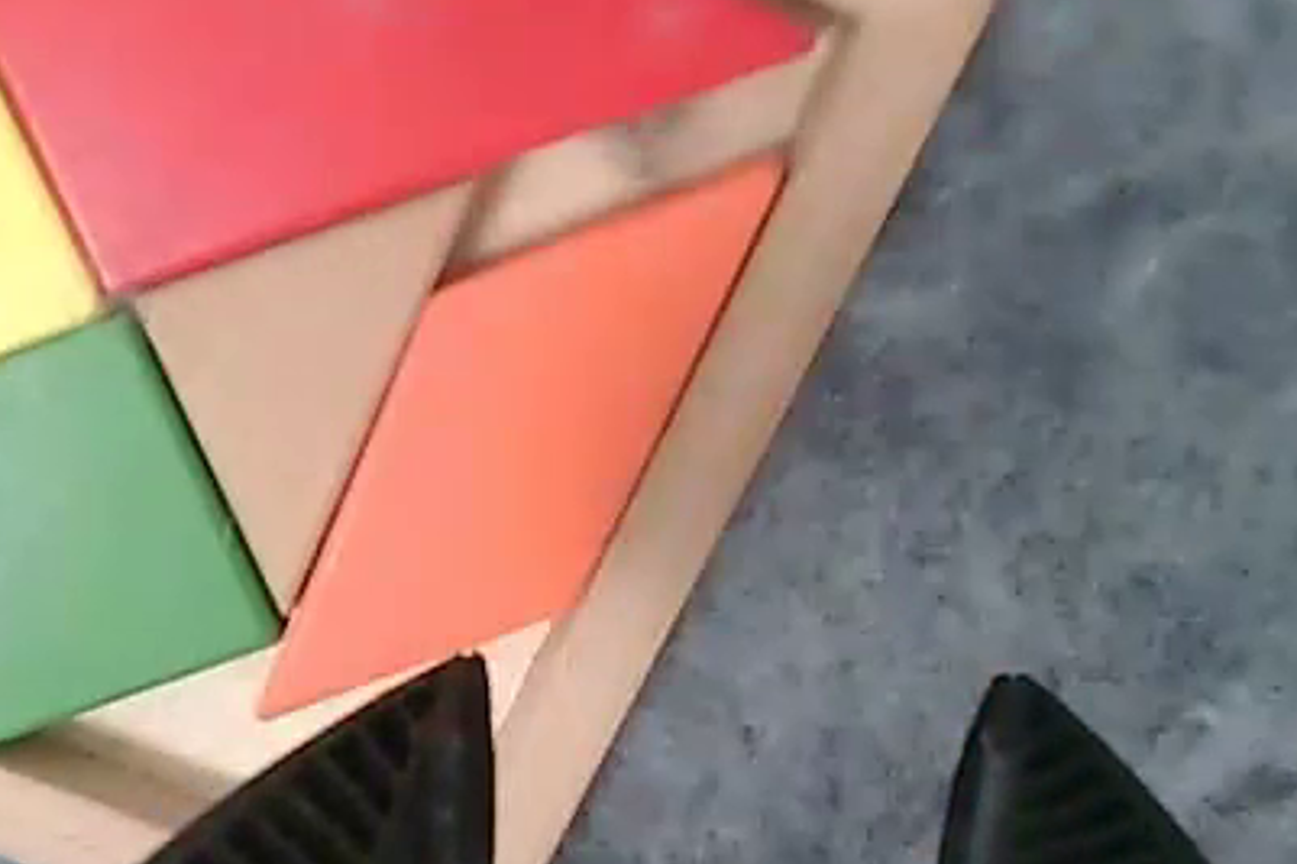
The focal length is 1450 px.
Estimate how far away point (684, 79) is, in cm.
13.0
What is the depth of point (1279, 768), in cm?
16.1
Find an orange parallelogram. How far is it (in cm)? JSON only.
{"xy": [515, 432], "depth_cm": 14.1}
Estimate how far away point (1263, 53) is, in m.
0.14
